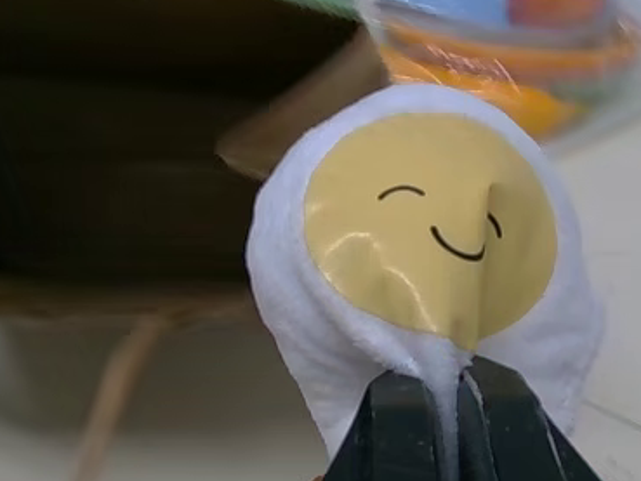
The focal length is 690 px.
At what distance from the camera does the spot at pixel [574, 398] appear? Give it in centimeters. about 11.1 centimeters
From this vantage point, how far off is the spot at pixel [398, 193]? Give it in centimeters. about 10.7 centimeters
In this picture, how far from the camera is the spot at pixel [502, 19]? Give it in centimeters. about 47.0 centimeters
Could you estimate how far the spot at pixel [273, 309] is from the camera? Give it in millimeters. about 108 millimeters
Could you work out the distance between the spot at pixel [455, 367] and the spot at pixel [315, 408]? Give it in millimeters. about 30 millimeters
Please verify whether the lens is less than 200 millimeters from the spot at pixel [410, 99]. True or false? true
